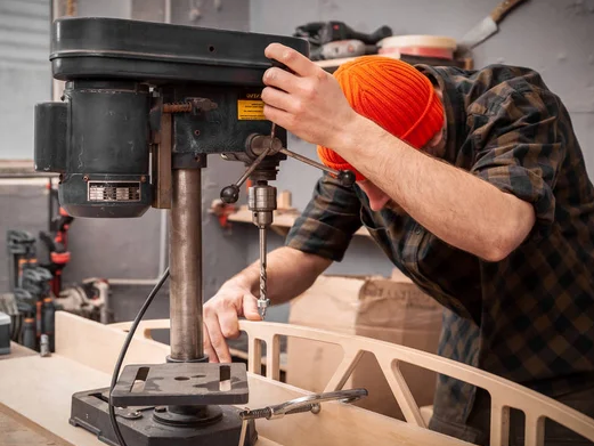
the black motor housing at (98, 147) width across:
17 centimeters
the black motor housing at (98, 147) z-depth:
182 centimeters
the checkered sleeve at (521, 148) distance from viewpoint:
204 centimeters
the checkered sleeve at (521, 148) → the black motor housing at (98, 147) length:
69 centimeters
